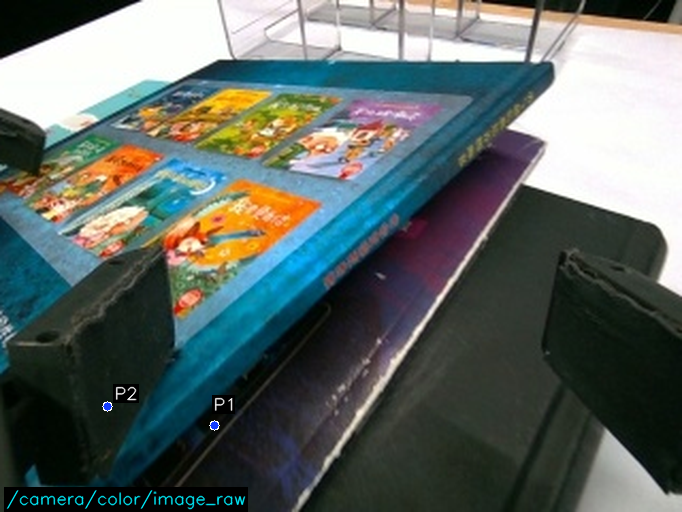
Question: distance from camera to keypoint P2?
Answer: Around 6.7cm.

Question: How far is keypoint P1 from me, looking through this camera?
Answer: Roughly 11.7cm.

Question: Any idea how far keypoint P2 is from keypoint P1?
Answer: It's about 5.5cm.

